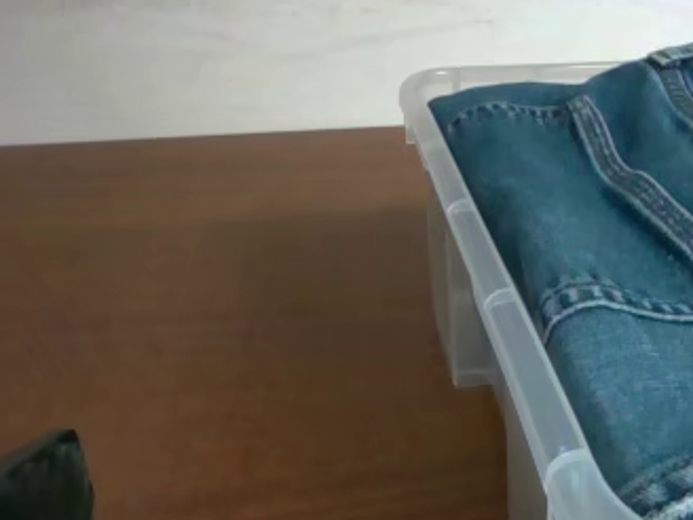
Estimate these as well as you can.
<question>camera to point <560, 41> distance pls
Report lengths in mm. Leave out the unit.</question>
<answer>586</answer>
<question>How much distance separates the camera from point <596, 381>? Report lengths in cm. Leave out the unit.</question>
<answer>16.9</answer>
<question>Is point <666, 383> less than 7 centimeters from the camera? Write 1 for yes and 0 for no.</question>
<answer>0</answer>
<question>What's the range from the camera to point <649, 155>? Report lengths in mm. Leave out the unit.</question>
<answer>267</answer>
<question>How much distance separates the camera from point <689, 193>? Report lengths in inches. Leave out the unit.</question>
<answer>9.5</answer>
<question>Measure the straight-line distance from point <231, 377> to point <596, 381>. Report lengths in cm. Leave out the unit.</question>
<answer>23.1</answer>
